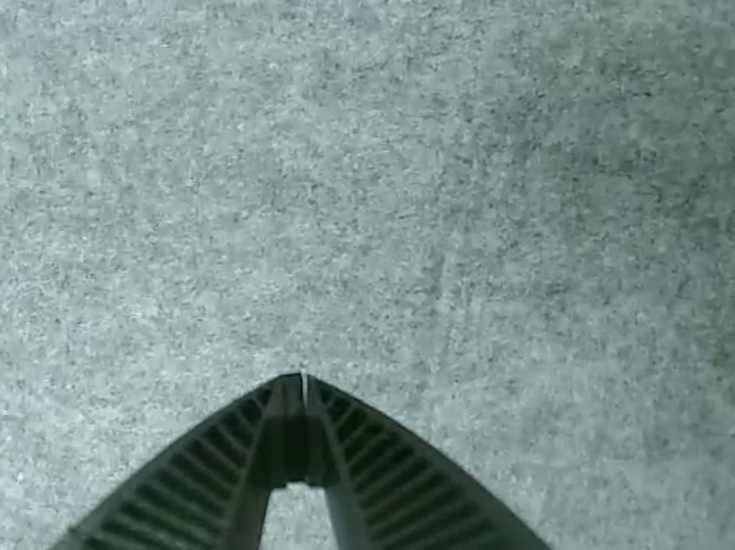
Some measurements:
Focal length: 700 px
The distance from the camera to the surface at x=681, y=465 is 253 mm.
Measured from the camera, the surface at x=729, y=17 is 242 mm away.
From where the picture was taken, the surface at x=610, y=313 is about 252 mm away.
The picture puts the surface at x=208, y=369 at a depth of 270 mm.
